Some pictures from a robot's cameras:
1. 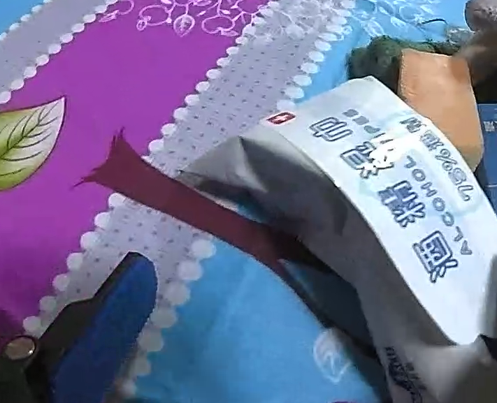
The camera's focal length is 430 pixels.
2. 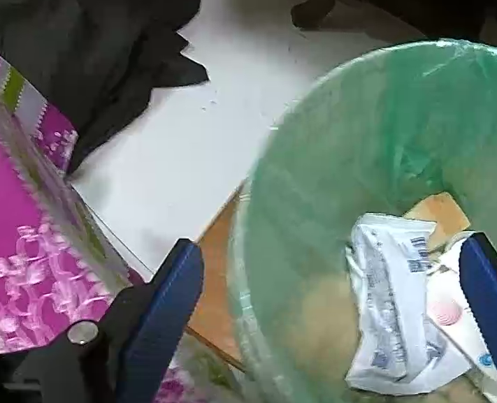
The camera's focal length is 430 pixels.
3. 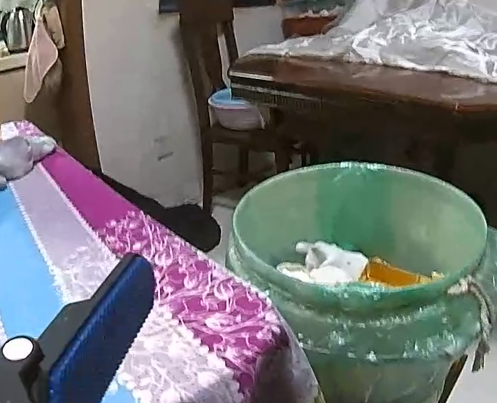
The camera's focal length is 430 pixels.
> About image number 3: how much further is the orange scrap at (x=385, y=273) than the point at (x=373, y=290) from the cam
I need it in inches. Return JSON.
{"estimate_in": 5.9}
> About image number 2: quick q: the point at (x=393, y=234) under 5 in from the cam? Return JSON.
{"estimate": false}
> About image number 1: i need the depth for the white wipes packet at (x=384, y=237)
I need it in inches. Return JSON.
{"estimate_in": 3.7}
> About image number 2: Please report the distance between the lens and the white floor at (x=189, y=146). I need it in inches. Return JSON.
{"estimate_in": 43.4}
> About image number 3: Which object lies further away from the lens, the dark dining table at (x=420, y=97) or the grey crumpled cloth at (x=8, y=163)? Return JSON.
{"estimate": "dark dining table"}
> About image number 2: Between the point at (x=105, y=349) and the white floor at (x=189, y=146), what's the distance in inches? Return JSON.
{"estimate_in": 41.0}
